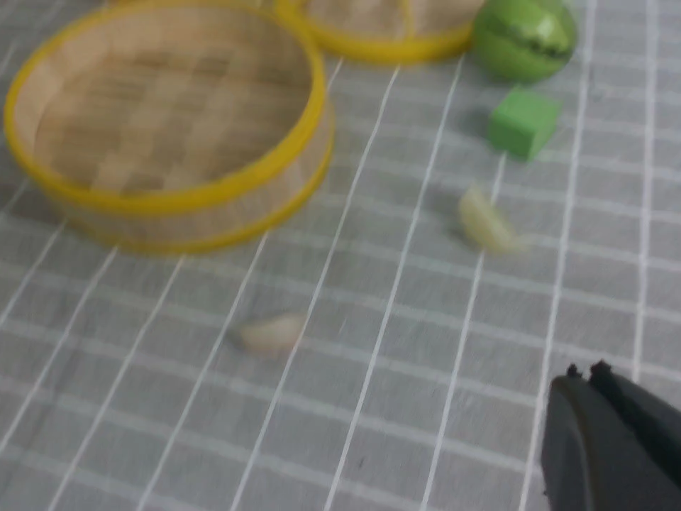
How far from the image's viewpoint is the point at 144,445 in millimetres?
371

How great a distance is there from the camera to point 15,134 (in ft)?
1.401

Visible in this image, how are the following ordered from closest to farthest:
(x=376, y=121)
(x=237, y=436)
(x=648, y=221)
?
(x=237, y=436) → (x=648, y=221) → (x=376, y=121)

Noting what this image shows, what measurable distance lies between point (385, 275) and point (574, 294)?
0.391 ft

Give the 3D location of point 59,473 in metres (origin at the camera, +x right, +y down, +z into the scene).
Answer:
(-0.161, 0.125, 0.367)

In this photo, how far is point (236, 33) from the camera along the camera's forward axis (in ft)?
1.695

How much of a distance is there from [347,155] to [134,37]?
19.3 centimetres

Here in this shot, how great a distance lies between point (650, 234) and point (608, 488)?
1.277ft

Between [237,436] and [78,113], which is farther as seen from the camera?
[78,113]

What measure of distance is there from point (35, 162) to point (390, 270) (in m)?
0.236

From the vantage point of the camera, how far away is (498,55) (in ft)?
1.585

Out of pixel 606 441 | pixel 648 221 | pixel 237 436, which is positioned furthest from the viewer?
pixel 648 221

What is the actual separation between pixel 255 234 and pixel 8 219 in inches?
7.22

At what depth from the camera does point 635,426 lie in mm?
93

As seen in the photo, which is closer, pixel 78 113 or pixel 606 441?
pixel 606 441

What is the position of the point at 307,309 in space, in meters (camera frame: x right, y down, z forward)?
(-0.021, 0.035, 0.413)

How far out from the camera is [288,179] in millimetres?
428

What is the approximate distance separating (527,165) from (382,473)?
24.5 centimetres

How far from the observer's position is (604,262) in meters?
0.420

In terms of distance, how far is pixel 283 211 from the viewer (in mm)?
447

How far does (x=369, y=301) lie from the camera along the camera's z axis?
41.4 centimetres

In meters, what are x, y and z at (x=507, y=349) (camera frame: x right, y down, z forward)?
(0.101, 0.057, 0.389)
